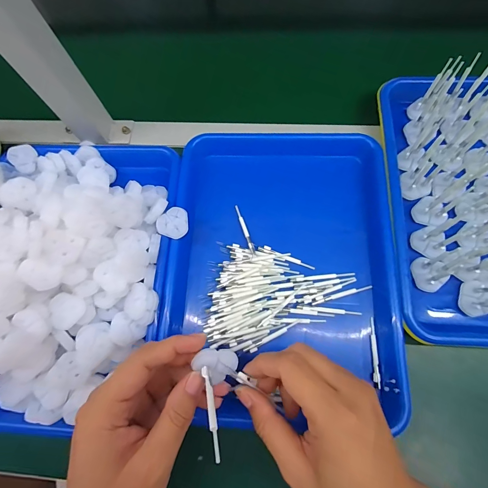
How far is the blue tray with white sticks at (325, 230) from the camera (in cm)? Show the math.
Edges: (382, 153), (384, 413)
Actual span ≈ 30.5 cm
Span in pixels = √((384 - 382)² + (413 - 153)²) = 260 px
Focal length ≈ 290 px
Distance = focal length × actual span / span in pixels = 290 × 30.5 / 260 = 34.0 cm
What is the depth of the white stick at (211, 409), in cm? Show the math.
Edges: (204, 366), (219, 464)
Actual span ≈ 6.9 cm
Span in pixels = √((219 - 204)² + (464 - 366)²) = 99 px
Distance = focal length × actual span / span in pixels = 290 × 6.9 / 99 = 20.2 cm
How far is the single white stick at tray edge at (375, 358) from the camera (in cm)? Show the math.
Edges: (372, 317), (377, 389)
Actual span ≈ 7.6 cm
Span in pixels = √((377 - 372)² + (389 - 317)²) = 72 px
Distance = focal length × actual span / span in pixels = 290 × 7.6 / 72 = 30.6 cm
